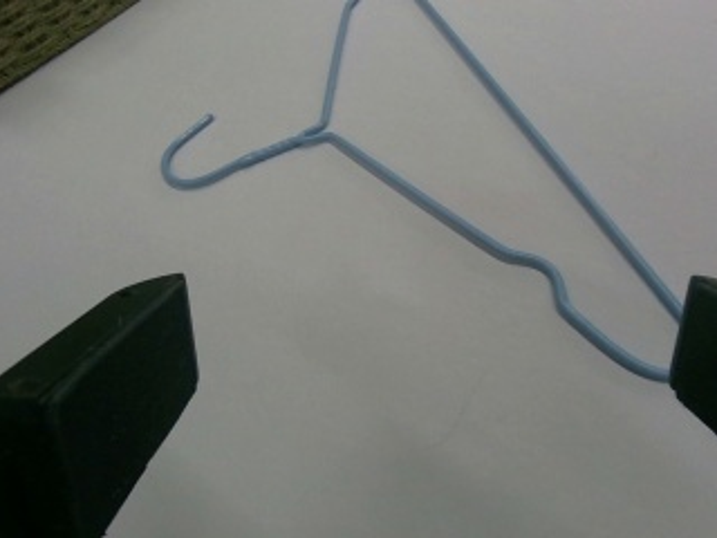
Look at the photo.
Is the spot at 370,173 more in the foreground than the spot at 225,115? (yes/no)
yes
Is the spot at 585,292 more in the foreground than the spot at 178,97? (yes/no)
yes
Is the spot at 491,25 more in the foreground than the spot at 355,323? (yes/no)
no
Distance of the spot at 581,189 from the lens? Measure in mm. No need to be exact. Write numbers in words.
two hundred thirty-four millimetres
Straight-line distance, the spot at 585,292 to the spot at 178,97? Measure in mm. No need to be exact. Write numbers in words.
two hundred eighty-five millimetres
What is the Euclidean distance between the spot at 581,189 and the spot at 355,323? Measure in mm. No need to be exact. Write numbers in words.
one hundred twenty-nine millimetres
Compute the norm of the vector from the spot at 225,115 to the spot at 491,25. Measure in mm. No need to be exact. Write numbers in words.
one hundred eighty-four millimetres
